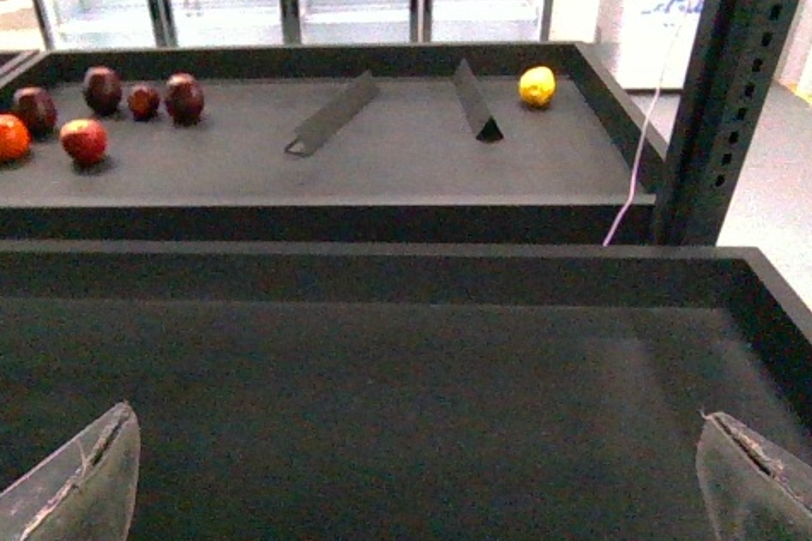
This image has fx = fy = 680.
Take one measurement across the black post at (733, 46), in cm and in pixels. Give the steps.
Actual size ≈ 8.2 cm
Edges: (698, 34), (777, 62)
Size in pixels = √((777 − 698)² + (62 − 34)²) = 84 px
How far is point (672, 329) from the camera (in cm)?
76.4
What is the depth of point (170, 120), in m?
1.333
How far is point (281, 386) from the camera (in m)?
0.700
